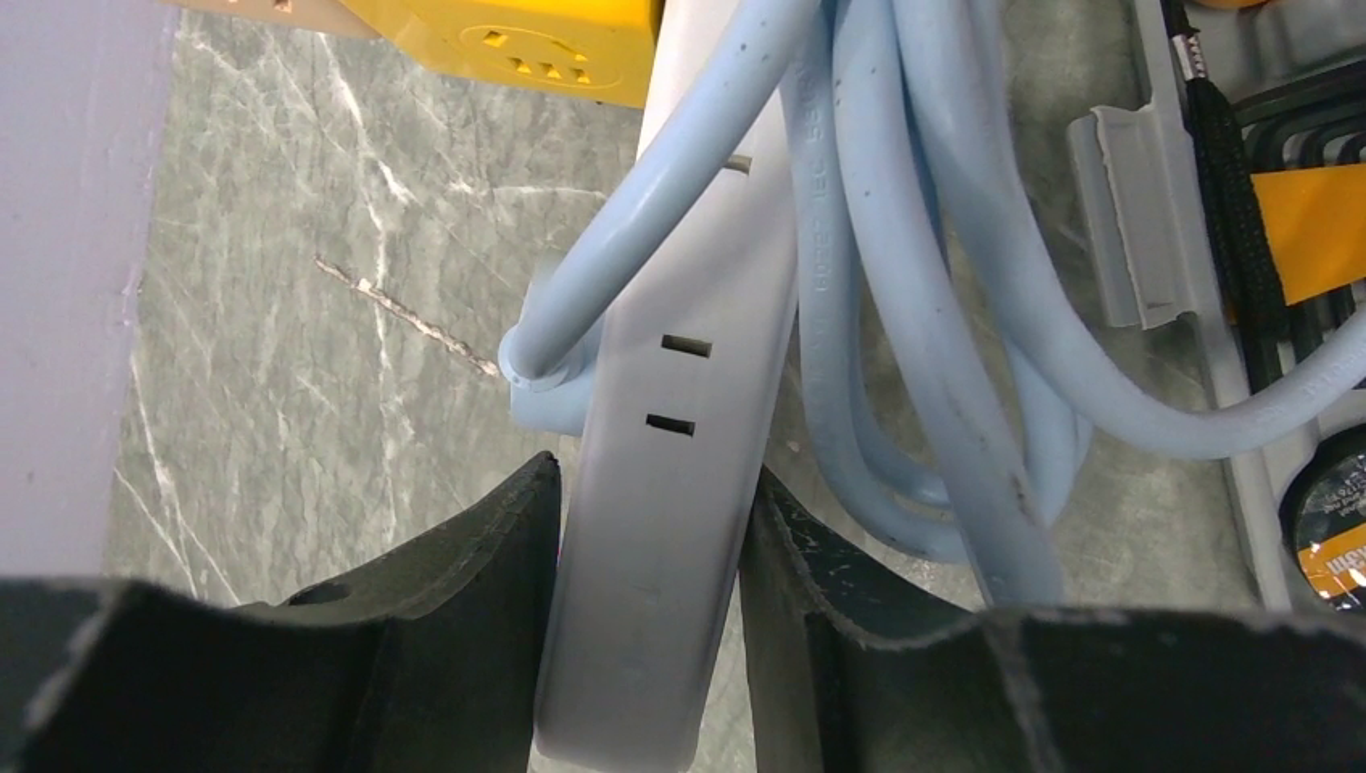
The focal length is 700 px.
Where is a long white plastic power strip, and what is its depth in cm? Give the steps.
Pixel: (699, 318)
Opposite edges: (588, 411), (763, 450)
Apparent span = √((763 − 588)² + (450 − 411)²) = 179 px
True span ≈ 2.9 cm
Distance = focal length × true span / apparent span = 700 × 2.9 / 179 = 11.3 cm
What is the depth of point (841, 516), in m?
0.195
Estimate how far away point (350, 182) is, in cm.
26.8
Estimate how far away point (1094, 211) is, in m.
0.131
